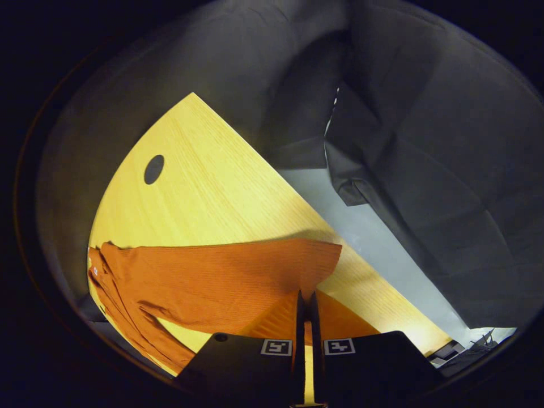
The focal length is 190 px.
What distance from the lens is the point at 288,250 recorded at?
0.560 feet

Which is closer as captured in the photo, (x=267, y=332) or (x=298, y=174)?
(x=267, y=332)

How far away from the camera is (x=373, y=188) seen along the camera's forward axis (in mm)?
801

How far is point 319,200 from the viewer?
105.5 cm

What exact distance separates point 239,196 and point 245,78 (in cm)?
31.6

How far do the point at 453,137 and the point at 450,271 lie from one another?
24.52 inches

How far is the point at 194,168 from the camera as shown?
0.230 m

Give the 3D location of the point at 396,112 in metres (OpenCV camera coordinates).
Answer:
(0.266, -0.243, 0.293)

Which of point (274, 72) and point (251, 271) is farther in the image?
point (274, 72)

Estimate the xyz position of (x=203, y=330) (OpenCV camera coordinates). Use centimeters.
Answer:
(-10.6, 18.8, 17.9)

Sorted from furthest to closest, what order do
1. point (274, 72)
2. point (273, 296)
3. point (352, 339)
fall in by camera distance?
point (274, 72) > point (273, 296) > point (352, 339)

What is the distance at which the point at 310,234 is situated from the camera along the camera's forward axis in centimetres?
17.0

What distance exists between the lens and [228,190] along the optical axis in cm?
20.5

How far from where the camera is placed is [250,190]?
0.647ft

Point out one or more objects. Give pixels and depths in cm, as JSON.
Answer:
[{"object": "table", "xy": [199, 192], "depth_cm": 21.7}]

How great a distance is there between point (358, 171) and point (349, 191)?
0.513 feet

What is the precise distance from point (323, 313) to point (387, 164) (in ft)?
1.847

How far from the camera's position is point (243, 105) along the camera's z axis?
1.273 feet
